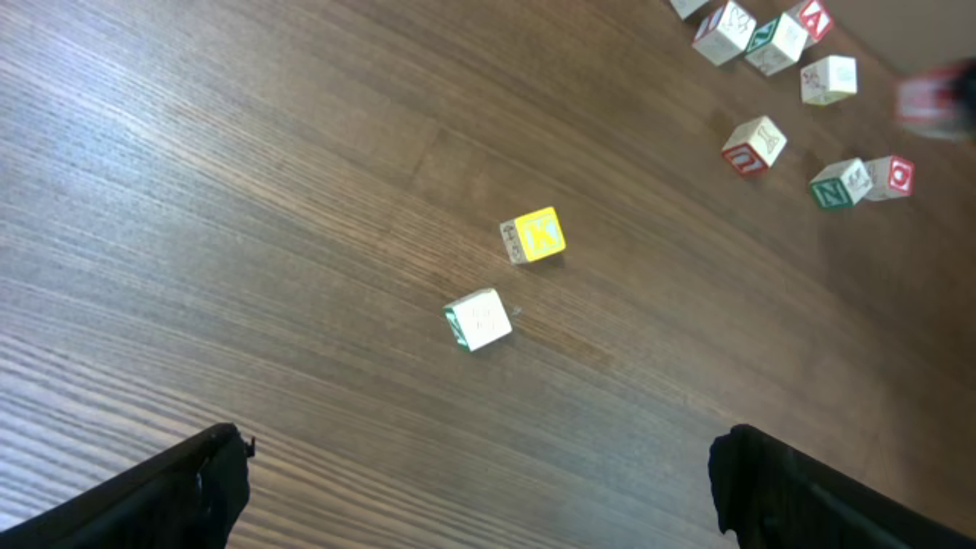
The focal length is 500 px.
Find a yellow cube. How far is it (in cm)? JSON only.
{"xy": [532, 237], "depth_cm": 32.2}
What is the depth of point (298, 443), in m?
0.30
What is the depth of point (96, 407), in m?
0.27
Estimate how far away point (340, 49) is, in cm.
31.7
